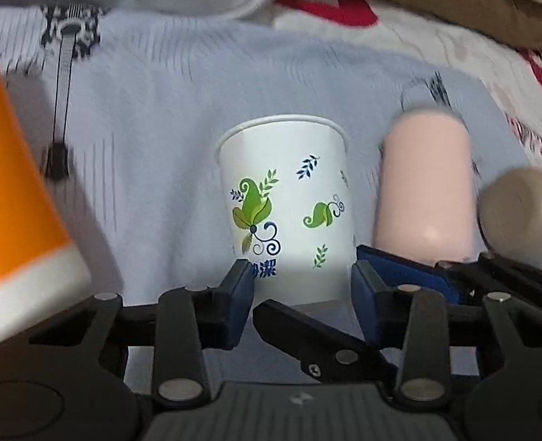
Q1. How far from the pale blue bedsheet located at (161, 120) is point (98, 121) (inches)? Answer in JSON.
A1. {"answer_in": 1.4}

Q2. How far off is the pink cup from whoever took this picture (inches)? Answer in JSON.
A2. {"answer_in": 8.8}

